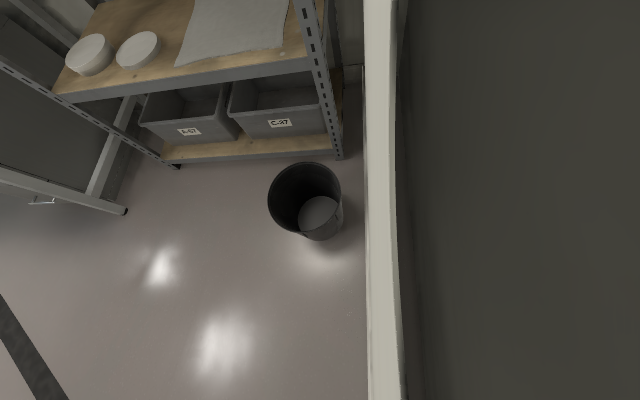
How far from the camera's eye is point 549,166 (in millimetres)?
211

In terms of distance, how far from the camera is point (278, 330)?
2.837 feet

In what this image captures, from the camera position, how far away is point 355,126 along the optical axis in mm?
1098

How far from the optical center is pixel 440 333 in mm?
554

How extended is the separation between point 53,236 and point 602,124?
76.95 inches

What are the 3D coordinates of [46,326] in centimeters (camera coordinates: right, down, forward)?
(-124.7, 57.7, 106.4)

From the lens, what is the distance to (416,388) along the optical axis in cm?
72.9

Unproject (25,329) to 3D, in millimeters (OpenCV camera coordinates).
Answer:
(-1364, 600, 1081)

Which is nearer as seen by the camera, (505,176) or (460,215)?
(505,176)

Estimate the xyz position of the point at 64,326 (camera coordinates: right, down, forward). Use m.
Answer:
(-1.145, 0.567, 1.046)

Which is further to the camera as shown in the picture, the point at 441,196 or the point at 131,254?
the point at 131,254

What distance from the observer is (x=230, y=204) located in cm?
109.0

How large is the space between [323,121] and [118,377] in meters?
1.296

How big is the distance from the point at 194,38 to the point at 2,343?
1.631 meters

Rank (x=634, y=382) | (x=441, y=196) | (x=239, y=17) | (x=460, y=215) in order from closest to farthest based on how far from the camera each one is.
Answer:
(x=634, y=382)
(x=460, y=215)
(x=441, y=196)
(x=239, y=17)

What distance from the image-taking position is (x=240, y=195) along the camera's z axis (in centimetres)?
109.5

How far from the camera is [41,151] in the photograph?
959 millimetres

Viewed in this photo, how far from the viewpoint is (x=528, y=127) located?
0.778 ft

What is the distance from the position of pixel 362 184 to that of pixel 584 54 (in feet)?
2.690

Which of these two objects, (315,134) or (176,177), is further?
(176,177)

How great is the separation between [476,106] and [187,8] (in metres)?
0.917

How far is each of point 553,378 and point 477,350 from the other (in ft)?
0.558

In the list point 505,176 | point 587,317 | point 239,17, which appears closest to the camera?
point 587,317
